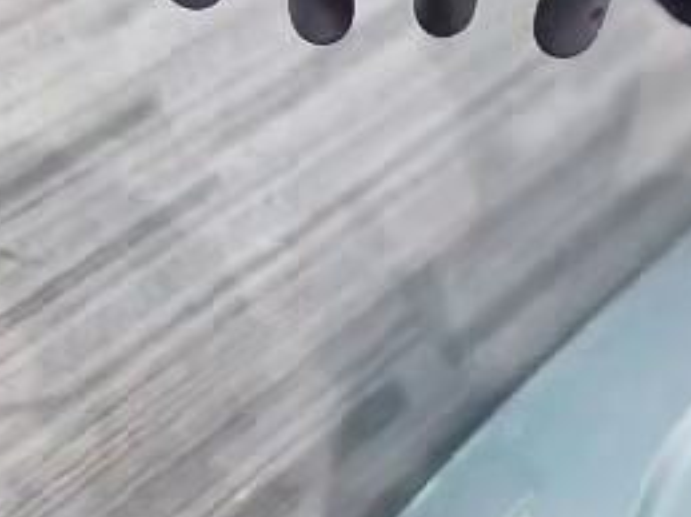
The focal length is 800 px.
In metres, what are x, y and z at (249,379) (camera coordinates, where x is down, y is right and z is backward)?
(0.083, -0.064, -0.613)

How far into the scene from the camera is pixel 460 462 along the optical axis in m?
0.58

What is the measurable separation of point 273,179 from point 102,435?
0.656 ft

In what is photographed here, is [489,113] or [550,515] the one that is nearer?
[550,515]

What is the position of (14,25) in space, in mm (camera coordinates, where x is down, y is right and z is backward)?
(-149, -204, -537)

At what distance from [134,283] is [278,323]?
100 mm

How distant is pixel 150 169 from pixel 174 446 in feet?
0.63

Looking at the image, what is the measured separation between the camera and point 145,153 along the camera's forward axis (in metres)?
0.57

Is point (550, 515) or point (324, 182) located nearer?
point (550, 515)

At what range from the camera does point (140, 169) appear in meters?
0.57

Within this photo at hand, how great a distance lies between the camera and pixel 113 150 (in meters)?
0.57

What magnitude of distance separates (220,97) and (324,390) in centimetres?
22.6

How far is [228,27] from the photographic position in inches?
22.30

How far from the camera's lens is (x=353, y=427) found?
2.086 ft

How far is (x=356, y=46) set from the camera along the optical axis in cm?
58.8

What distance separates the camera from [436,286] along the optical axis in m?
0.63

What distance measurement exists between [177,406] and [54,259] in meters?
0.13

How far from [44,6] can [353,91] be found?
0.673 ft

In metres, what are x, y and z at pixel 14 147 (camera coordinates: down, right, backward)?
(-0.073, -0.205, -0.552)

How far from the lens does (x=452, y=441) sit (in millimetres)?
656
